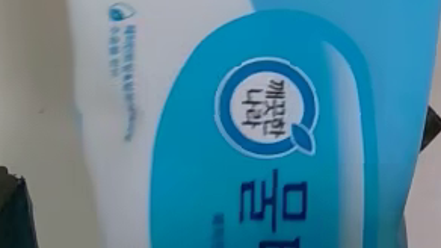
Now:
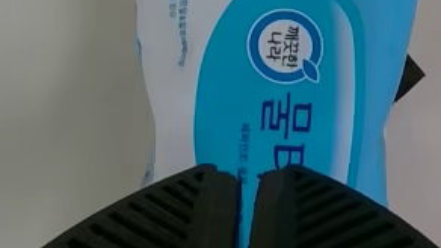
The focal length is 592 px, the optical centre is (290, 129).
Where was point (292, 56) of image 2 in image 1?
[277, 120]
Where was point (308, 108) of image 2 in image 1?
[303, 188]
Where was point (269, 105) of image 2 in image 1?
[249, 187]
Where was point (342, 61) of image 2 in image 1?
[344, 123]
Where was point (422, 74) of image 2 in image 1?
out of view
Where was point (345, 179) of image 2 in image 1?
out of view
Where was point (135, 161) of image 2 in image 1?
out of view
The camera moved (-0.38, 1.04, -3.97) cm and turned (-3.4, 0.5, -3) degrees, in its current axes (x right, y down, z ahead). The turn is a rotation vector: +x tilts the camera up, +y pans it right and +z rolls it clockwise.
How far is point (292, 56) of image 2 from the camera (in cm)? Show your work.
In image 1: (277, 120)
Lens distortion: small
Corrected for the turn = (277, 120) rotated by (3.4, -0.5, 3) degrees = (273, 84)
Shift in y = 84 − 56 = 28 px
Pixels from centre = 84 − 129 = -45 px
Depth = (focal length × move down − pixels from centre × move ahead) / shift = (592 × 1.04 − (-45) × (-3.97)) / 28 = (615.68 − 178.65) / 28 = 437.03 / 28 = 15.6 cm
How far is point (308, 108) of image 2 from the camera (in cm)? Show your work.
In image 1: (303, 188)
Lens distortion: small
Corrected for the turn = (303, 188) rotated by (3.4, -0.5, 3) degrees = (296, 153)
Shift in y = 153 − 108 = 45 px
Pixels from centre = 153 − 129 = 24 px
Depth = (focal length × move down − pixels from centre × move ahead) / shift = (592 × 1.04 − 24 × (-3.97)) / 45 = (615.68 − (-95.28)) / 45 = 710.96 / 45 = 15.8 cm
